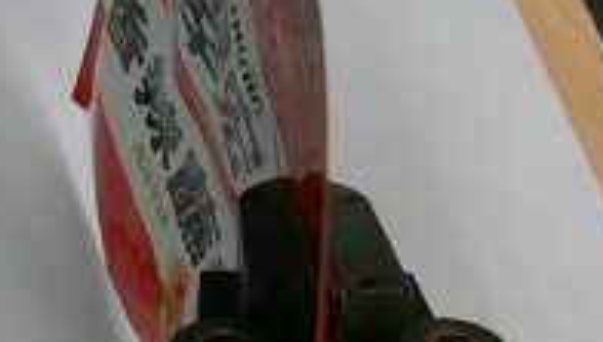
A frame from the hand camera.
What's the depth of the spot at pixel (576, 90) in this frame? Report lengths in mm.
497 millimetres
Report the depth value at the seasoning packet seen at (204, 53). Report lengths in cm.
14 centimetres
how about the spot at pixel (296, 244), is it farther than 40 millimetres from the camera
Yes
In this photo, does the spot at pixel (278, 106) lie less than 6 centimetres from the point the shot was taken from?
No
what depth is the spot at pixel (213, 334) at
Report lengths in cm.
7 centimetres
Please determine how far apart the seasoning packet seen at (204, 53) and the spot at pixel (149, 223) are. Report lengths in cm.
7 centimetres
